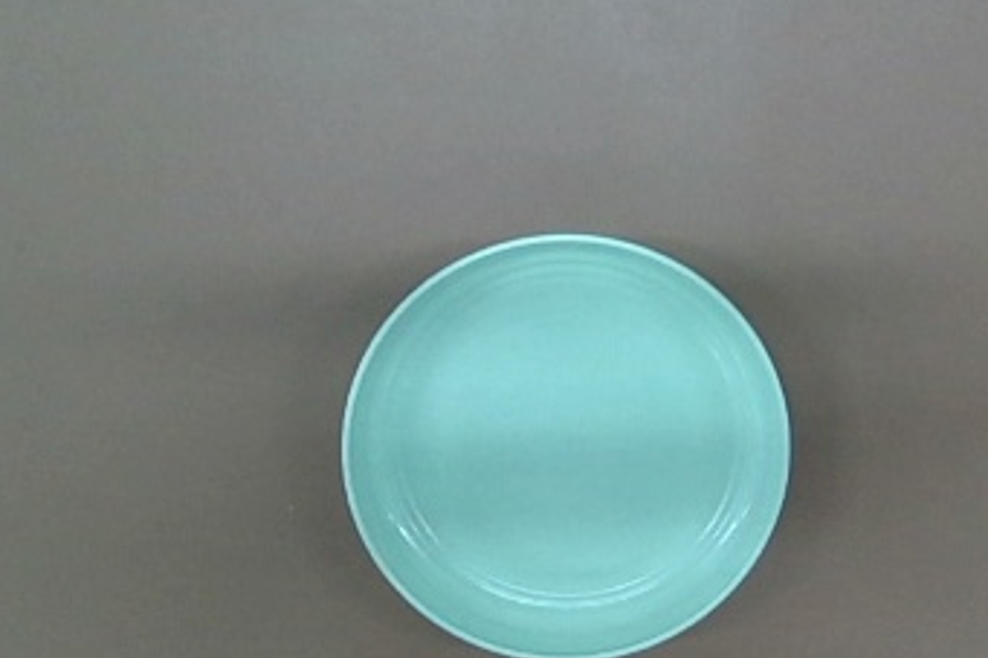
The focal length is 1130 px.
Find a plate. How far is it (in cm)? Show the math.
Position in the image: (569, 424)
Edges: (411, 602), (720, 293)
Size in the image = √((720 - 411)² + (602 - 293)²) = 437 px
True size ≈ 19.7 cm
Distance from the camera = focal length × true size / size in the image = 1130 × 19.7 / 437 = 50.9 cm
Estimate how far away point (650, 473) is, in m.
0.524
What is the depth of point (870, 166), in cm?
51.4
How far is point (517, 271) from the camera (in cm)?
49.8
